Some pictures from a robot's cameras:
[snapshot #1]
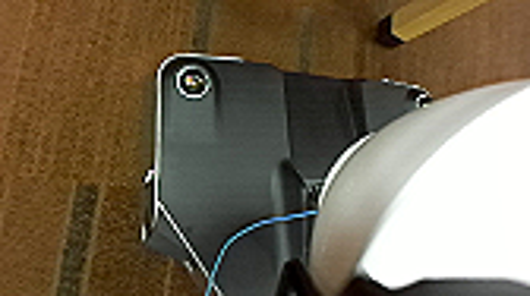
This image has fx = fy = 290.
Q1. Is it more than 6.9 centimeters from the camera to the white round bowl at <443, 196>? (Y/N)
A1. Y

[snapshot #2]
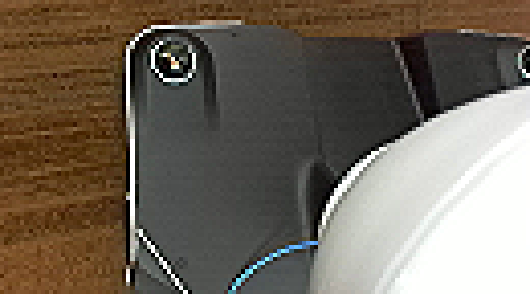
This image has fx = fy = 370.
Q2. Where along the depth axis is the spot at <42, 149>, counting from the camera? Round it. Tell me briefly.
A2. Looks like 64 centimeters.

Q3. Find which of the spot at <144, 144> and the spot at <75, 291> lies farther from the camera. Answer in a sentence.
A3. I'd go with the spot at <75, 291>.

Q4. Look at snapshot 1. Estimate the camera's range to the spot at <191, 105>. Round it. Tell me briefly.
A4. 48 centimeters.

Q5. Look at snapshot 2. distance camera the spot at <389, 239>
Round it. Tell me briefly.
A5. 12 centimeters from the camera.

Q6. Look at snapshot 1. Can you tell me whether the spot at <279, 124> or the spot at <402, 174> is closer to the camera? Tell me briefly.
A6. Closer: the spot at <402, 174>

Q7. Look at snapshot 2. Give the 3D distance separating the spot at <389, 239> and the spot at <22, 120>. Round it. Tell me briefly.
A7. Looks like 70 centimeters.

